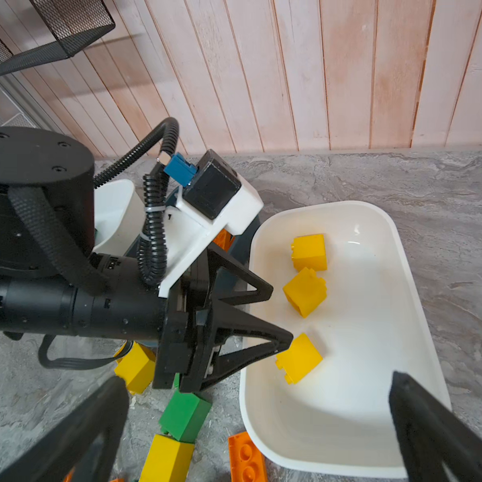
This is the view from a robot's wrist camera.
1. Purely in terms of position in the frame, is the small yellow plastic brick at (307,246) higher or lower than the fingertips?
Higher.
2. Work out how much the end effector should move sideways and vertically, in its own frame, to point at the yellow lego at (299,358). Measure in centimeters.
Right by 4.9 cm and down by 15.1 cm.
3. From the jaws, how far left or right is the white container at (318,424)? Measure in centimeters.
Right by 6.3 cm.
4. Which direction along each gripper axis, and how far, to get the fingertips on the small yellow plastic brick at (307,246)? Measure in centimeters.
Right by 7.1 cm, down by 8.1 cm and forward by 24.1 cm.
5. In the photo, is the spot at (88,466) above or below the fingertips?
Below.
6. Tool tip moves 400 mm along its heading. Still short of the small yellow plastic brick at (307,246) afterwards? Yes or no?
No.
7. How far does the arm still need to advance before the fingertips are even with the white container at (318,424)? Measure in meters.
0.093 m.
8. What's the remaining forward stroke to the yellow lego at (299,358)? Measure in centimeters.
13.9 cm.
